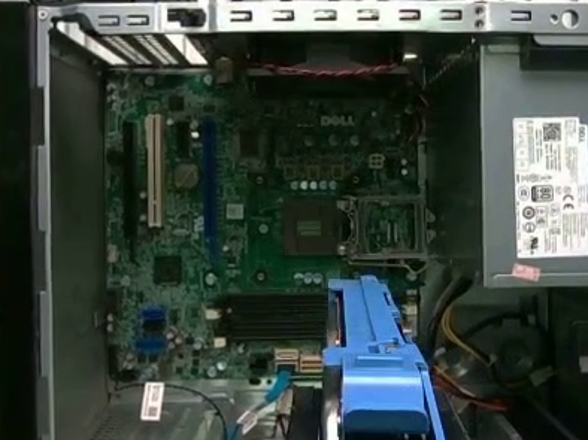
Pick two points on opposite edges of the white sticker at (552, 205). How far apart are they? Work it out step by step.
Physical span ≈ 7.7 cm
Endpoints: (551, 119), (554, 257)
Apparent span = √((554 - 551)² + (257 - 119)²) = 138 px
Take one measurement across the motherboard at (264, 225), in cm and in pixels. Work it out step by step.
Physical span ≈ 25.0 cm
Endpoints: (108, 225), (432, 225)
Apparent span = 432 - 108 = 324 px
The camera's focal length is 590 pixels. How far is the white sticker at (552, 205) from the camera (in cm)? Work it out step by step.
Distance = focal length × physical span / apparent span = 590 × 7.7 / 138 = 32.9 cm
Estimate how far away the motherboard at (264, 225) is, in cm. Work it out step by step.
Distance = focal length × physical span / apparent span = 590 × 25.0 / 324 = 45.5 cm
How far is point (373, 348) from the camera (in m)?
0.156
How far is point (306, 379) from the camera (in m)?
0.464
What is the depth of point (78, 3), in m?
0.324
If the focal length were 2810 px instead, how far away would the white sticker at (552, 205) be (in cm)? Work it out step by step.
Distance = focal length × physical span / apparent span = 2810 × 7.7 / 138 = 156.8 cm
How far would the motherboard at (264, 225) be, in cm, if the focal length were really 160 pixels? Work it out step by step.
Distance = focal length × physical span / apparent span = 160 × 25.0 / 324 = 12.3 cm
